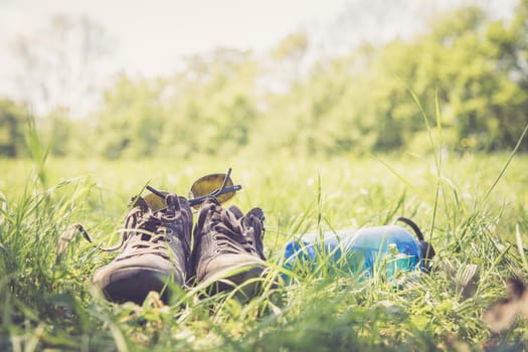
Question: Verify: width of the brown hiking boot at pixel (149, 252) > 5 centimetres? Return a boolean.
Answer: True

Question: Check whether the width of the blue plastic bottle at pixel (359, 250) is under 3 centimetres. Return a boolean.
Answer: False

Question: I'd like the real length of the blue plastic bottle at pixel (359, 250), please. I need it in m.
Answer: About 0.201 metres.

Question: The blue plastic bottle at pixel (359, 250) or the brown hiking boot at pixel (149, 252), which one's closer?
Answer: The brown hiking boot.

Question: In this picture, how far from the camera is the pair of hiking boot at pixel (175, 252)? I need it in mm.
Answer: About 665 millimetres.

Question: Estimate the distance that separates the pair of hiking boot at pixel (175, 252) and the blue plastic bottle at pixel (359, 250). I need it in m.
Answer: About 0.268 metres.

